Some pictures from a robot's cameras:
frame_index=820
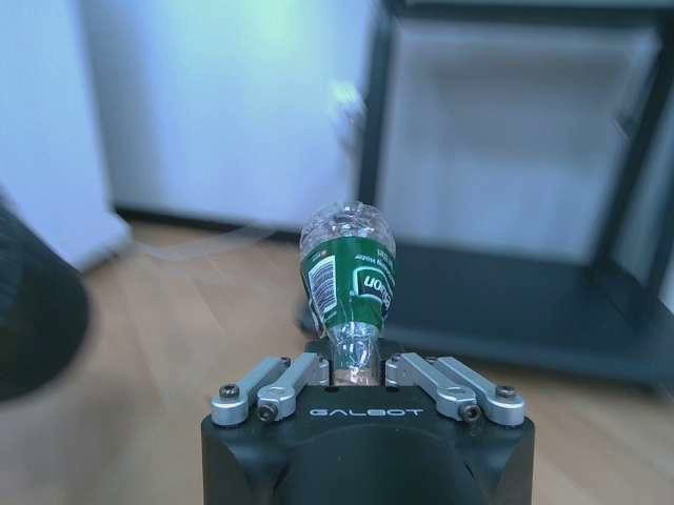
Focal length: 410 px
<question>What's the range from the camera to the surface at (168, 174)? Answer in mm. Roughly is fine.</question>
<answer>1170 mm</answer>
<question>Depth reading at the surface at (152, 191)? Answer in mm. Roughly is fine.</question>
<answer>1207 mm</answer>
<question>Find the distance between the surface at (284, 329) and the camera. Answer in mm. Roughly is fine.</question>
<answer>819 mm</answer>
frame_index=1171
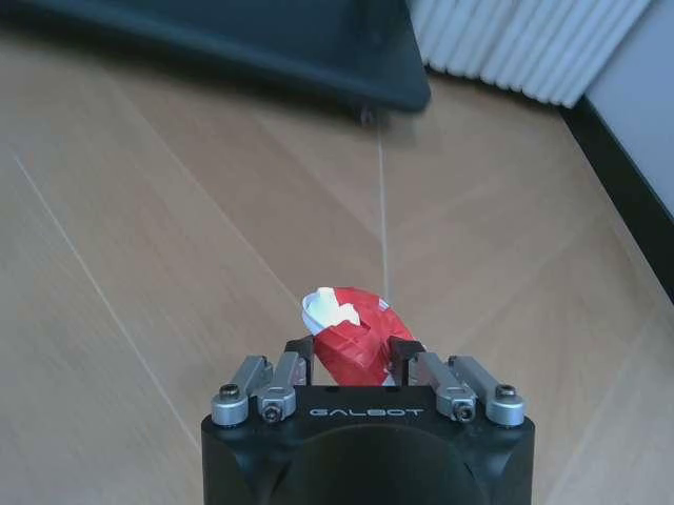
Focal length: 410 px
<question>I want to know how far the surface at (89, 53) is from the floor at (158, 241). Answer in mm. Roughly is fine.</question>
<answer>316 mm</answer>
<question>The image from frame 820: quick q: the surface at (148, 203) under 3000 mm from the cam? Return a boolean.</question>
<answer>true</answer>
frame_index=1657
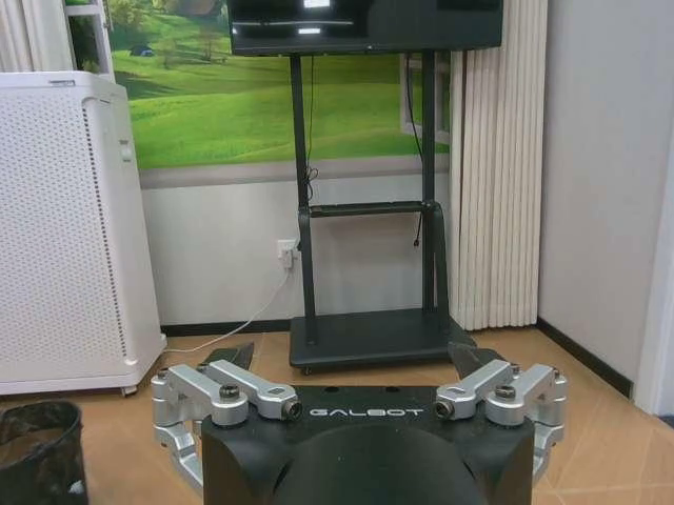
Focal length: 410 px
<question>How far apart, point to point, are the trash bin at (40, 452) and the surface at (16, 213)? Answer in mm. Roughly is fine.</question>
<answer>791 mm</answer>
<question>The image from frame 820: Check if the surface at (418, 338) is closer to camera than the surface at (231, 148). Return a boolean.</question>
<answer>true</answer>
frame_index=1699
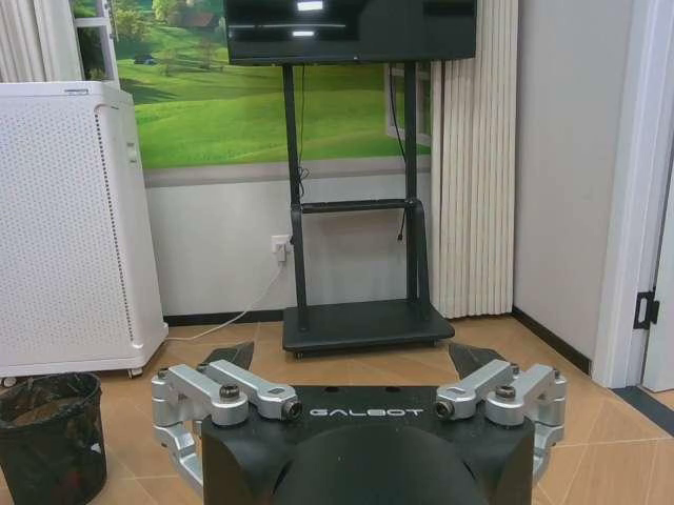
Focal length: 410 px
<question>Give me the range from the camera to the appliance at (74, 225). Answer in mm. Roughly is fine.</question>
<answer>1371 mm</answer>
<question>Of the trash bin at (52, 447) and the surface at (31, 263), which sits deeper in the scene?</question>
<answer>the surface at (31, 263)</answer>
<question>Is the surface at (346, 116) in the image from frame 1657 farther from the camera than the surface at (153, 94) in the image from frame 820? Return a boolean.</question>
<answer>true</answer>
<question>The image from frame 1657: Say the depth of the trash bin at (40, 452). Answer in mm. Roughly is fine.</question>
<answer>761 mm</answer>
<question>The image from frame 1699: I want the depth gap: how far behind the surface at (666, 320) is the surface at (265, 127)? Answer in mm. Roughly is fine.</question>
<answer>542 mm</answer>
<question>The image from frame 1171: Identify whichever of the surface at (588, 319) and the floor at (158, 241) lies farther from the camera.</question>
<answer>the surface at (588, 319)</answer>
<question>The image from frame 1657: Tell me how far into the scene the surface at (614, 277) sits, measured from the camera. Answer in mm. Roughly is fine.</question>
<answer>1339 mm</answer>
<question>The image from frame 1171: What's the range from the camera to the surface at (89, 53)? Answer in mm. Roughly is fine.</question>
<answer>520 mm</answer>
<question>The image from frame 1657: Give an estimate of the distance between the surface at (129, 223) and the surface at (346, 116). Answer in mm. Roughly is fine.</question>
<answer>937 mm</answer>
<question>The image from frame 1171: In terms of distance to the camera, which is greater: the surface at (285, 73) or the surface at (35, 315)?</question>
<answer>the surface at (285, 73)</answer>
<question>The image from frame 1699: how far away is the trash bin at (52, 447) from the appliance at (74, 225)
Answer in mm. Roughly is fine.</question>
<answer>757 mm</answer>
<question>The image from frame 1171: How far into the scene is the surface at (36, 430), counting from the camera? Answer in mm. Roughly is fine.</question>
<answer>267 mm</answer>
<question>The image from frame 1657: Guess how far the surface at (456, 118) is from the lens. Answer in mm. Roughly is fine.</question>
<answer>1605 mm</answer>
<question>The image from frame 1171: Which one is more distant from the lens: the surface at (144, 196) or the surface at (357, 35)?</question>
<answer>the surface at (357, 35)</answer>
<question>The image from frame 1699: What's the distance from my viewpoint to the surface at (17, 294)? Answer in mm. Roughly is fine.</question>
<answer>1413 mm</answer>
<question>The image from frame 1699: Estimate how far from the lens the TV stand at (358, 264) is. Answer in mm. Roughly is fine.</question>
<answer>2003 mm</answer>
